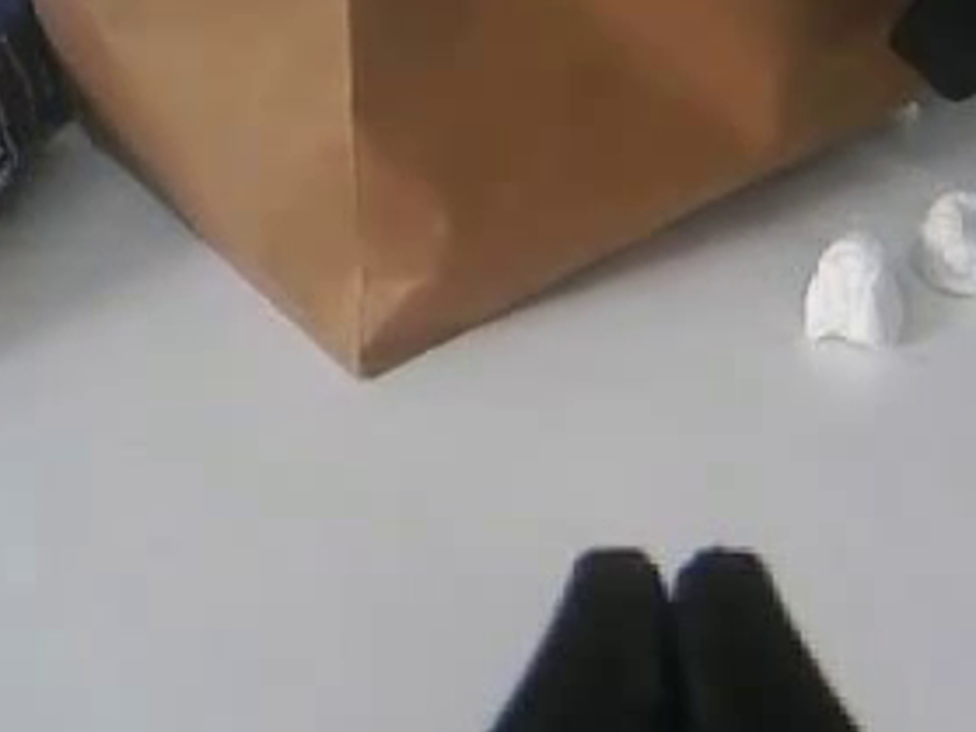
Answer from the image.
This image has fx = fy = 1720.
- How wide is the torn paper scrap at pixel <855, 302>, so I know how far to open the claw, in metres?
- Somewhere near 0.020 m.
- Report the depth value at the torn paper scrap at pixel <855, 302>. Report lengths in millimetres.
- The depth is 383 mm.
